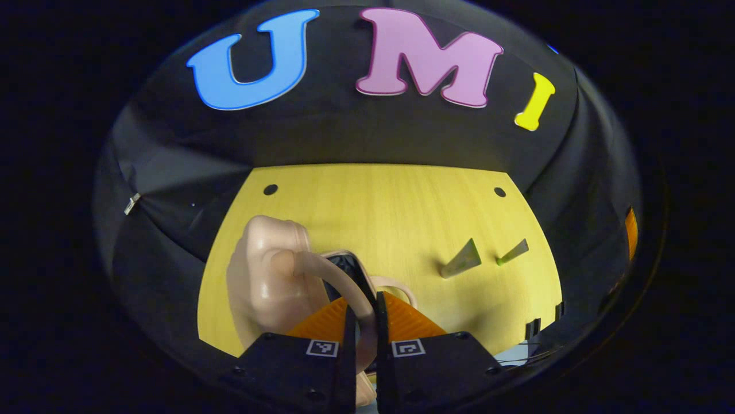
what is distance between the surface at 340,238 and the handle seen at 339,282 -> I'd say 0.361 m.
Find the real distance, not the image one, between the surface at 424,191 and the surface at 293,114. -> 0.481 m
Estimate the camera's range to the handle seen at 339,282. -> About 0.115 m.
Give me the difference in range between the surface at 424,191 and the surface at 340,238, the first being farther. -> My estimate is 0.107 m.
depth from camera for the surface at 486,100 -> Approximately 0.336 m.
the surface at 477,103 further than 0.8 m from cam
(yes/no) -> No
I want to know how far the surface at 293,114 is from the camera. -> Somewhere near 0.404 m.
